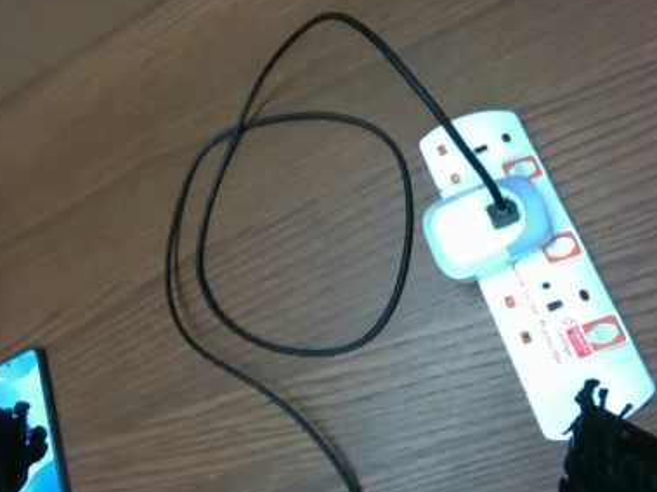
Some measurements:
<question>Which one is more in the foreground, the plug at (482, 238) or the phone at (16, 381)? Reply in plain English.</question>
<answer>Of the plug at (482, 238) and the phone at (16, 381), the lower depth value goes to the plug.</answer>
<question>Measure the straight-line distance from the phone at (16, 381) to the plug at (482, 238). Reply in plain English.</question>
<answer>The segment joining the phone at (16, 381) and the plug at (482, 238) has a length of 42.7cm.</answer>
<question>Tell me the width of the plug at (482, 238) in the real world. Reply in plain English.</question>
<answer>A gripper closing on the plug at (482, 238) needs an opening of about 6.6cm.</answer>
